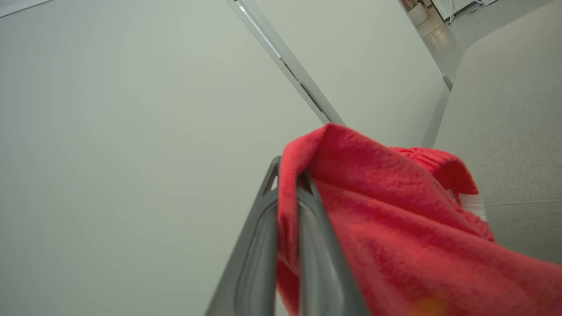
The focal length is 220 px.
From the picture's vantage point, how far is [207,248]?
1.520ft

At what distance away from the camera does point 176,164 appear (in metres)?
0.45

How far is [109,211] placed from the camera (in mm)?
380

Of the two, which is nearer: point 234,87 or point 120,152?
point 120,152

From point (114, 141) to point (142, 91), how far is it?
0.383ft

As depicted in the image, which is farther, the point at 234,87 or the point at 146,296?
the point at 234,87

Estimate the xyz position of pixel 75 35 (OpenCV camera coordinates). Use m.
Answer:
(-0.401, -0.219, 0.386)

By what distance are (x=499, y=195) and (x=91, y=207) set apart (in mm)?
771

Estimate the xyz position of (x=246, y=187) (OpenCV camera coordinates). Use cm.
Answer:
(-9.2, 9.4, 53.0)

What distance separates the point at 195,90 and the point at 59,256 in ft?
1.31

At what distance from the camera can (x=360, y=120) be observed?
78.4cm

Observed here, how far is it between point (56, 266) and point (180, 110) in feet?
1.16

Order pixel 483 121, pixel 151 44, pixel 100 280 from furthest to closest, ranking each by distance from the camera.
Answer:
pixel 483 121 > pixel 151 44 > pixel 100 280

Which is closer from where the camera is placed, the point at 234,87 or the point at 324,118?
the point at 234,87

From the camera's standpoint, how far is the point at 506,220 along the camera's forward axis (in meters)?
0.39

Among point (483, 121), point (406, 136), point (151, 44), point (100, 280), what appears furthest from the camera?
point (406, 136)

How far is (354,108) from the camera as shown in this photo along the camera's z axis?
773mm

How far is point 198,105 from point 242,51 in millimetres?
200

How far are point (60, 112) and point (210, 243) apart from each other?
382 millimetres

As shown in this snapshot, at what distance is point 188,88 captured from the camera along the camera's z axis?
48.7cm

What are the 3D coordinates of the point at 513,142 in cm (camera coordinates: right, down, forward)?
(50.2, -1.5, 44.4)

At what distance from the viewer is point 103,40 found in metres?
0.41

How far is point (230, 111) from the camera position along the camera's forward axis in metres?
0.53
